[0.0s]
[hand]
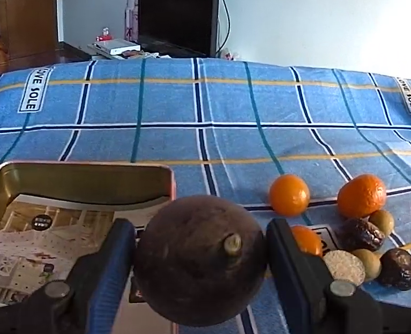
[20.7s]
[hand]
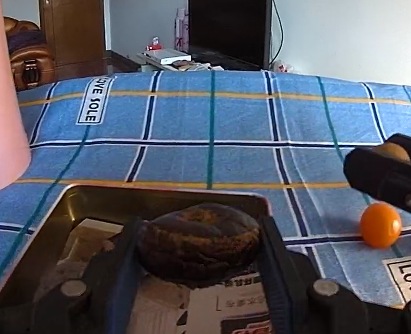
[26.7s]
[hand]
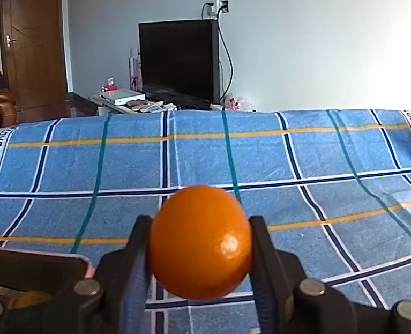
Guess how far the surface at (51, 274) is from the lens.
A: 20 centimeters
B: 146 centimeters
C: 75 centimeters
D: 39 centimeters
A: 20 centimeters
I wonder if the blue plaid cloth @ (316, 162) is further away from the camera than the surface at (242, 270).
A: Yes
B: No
A: Yes
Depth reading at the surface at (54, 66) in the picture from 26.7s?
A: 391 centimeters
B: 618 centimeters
A: 391 centimeters
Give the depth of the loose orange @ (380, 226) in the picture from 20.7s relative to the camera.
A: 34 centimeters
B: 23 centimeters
B: 23 centimeters
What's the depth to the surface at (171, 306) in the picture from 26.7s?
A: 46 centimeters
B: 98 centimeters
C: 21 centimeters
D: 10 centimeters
C: 21 centimeters
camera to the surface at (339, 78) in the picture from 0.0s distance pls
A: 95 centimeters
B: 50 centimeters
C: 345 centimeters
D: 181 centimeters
B: 50 centimeters
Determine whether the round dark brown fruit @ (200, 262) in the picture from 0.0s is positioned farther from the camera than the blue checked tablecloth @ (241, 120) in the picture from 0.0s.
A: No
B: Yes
A: No
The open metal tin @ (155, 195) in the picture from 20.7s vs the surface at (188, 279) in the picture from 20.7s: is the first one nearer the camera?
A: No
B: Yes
A: No
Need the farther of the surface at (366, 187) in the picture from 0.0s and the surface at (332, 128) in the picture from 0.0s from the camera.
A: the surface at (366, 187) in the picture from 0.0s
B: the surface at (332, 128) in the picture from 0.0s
B: the surface at (332, 128) in the picture from 0.0s
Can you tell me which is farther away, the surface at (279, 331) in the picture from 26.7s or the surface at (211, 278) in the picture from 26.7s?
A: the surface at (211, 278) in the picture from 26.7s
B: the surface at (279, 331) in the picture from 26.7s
A: the surface at (211, 278) in the picture from 26.7s
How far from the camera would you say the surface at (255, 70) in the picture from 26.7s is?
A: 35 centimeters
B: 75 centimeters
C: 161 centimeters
C: 161 centimeters
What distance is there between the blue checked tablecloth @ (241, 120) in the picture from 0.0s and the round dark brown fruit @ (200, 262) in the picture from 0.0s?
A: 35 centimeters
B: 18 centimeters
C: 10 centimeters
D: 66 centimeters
A: 35 centimeters
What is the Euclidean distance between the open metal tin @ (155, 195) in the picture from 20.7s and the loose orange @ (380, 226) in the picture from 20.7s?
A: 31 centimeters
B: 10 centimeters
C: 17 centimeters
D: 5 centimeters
C: 17 centimeters
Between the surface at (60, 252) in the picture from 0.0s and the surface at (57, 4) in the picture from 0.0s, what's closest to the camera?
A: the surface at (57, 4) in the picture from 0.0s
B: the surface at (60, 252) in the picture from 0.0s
B: the surface at (60, 252) in the picture from 0.0s
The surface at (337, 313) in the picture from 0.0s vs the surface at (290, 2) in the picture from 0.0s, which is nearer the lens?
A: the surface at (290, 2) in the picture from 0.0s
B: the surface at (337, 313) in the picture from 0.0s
B: the surface at (337, 313) in the picture from 0.0s
